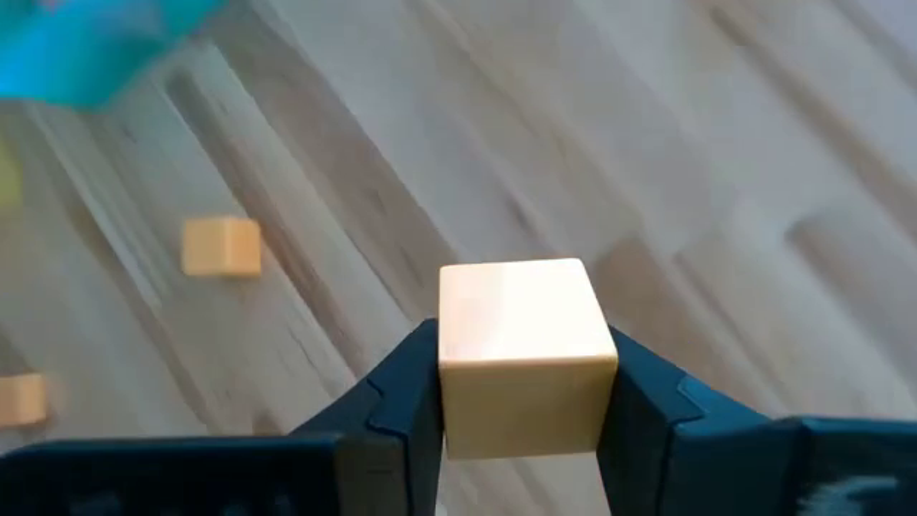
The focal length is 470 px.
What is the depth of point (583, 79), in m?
0.249
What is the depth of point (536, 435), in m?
0.088
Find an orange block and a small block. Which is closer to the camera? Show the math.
Orange block: pixel (23, 399), depth ≈ 29.0 cm
Small block: pixel (526, 344), depth ≈ 8.3 cm
Compare the depths: 8.3 < 29.0
Closer: small block
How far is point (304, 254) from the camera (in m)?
0.273
